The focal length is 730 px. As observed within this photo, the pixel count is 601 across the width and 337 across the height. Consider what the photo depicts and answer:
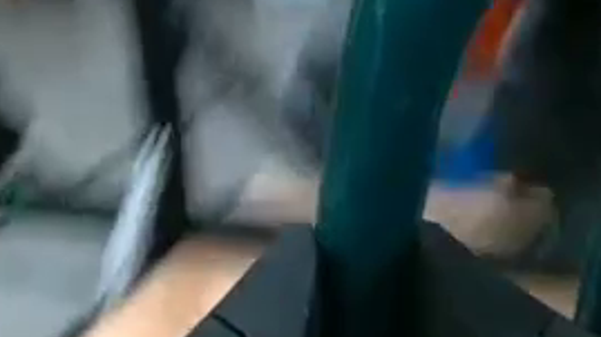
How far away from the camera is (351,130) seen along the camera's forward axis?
0.093m

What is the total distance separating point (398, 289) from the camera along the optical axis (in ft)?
0.314

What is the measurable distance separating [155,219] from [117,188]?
0.149m

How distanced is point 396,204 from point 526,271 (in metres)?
0.490

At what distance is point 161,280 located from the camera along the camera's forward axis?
2.058 ft

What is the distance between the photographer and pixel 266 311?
7.6cm

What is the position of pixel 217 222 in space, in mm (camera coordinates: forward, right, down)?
(682, -78, 50)

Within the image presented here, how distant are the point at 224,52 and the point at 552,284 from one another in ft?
1.045

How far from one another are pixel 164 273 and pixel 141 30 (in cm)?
21.1

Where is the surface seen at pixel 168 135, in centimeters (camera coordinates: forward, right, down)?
(64.1, -11.7, -3.0)

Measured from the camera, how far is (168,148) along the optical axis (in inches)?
25.35

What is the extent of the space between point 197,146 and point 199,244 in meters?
0.095

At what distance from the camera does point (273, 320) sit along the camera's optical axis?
0.243 ft

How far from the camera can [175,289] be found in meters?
0.610

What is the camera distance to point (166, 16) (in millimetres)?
602

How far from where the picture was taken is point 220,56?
618 millimetres

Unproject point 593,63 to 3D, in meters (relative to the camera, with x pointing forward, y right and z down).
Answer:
(0.177, 0.071, -0.026)

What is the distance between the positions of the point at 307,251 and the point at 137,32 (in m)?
0.547
